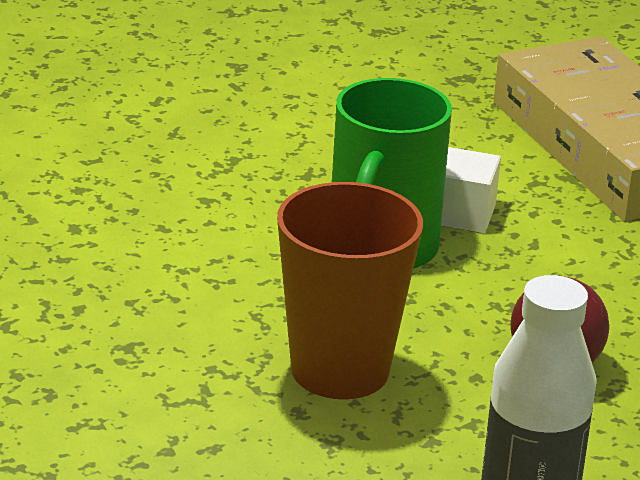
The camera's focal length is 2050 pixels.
The bottle seen at (542, 389) or the mug seen at (396, 151), farther from camera? Use a full sentence.

Measured from the camera, the farther of the bottle seen at (542, 389) and the mug seen at (396, 151) is the mug.

Verify: the surface at (314, 310) has smaller depth from the camera than the block seen at (470, 190).

Yes

Tell me the distance from the viewpoint to the surface at (419, 108). Tell me briefly.

The depth at the surface at (419, 108) is 128 centimeters.

how far is the box seen at (580, 113) from the block seen at (470, 190) in real life
Use a full sentence.

The segment joining the block seen at (470, 190) and the box seen at (580, 113) has a length of 12 centimeters.

how far away is the box seen at (580, 113) from the camera in this shot
Use a full sentence.

The box seen at (580, 113) lies at roughly 138 centimeters from the camera.

Report the depth value at the surface at (307, 334). Tell me briefly.

The surface at (307, 334) sits 114 centimeters from the camera.

What is the distance between the camera and the surface at (330, 80)? Use a full sentence.

In this image, the depth of the surface at (330, 80) is roughly 149 centimeters.

